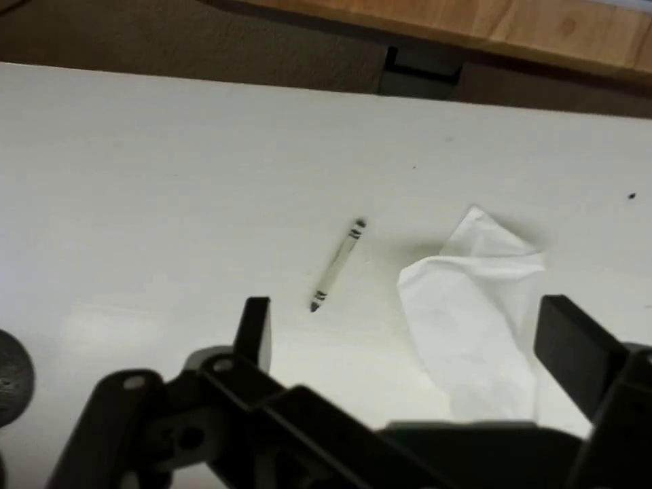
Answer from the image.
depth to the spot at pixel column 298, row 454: 8.4 cm
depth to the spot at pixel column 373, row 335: 44.1 cm
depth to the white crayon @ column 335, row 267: 43.6 cm
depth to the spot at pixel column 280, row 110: 42.7 cm
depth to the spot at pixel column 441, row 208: 43.0 cm
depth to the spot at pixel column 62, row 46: 118.9 cm
